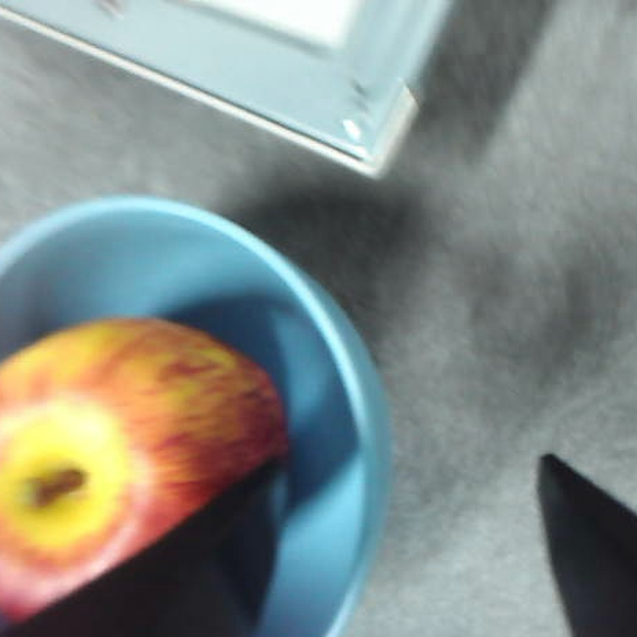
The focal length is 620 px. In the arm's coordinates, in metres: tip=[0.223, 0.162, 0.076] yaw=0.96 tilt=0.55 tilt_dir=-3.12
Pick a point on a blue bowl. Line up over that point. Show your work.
Blue bowl: at (121, 254)
Where the gripper would land: (474, 446)
Offset right in the image: about -0.085 m
Offset up in the image: about 0.050 m
Image right, in the arm's axes = (cos(yaw), sin(yaw)) = (cos(0.96), sin(0.96)) = (0.574, 0.819)
Image up, in the arm's axes = (-sin(yaw), cos(yaw)) = (-0.819, 0.574)
Move = offset right * image right + offset up * image up = -0.085 * (0.574, 0.819) + 0.050 * (-0.819, 0.574) = (-0.090, -0.041) m
Target = tip + move = (0.223, 0.162) + (-0.090, -0.041) = (0.133, 0.121) m
Length of the move = sqrt((-0.090)^2 + (-0.041)^2) = 0.099 m
Already lined up (within 0.02 m)? 0.099 >= 0.02, so no
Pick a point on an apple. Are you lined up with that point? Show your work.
Apple: at (100, 435)
Where the gripper would land: (474, 446)
Offset right in the image: about -0.062 m
Offset up in the image: about 0.007 m
Image right, in the arm's axes = (cos(yaw), sin(yaw)) = (cos(0.96), sin(0.96)) = (0.574, 0.819)
Image up, in the arm's axes = (-sin(yaw), cos(yaw)) = (-0.819, 0.574)
Move = offset right * image right + offset up * image up = -0.062 * (0.574, 0.819) + 0.007 * (-0.819, 0.574) = (-0.041, -0.047) m
Target = tip + move = (0.223, 0.162) + (-0.041, -0.047) = (0.182, 0.115) m
Length of the move = sqrt((-0.041)^2 + (-0.047)^2) = 0.062 m
Lined up (within 0.02 m)? 0.062 >= 0.02, so no
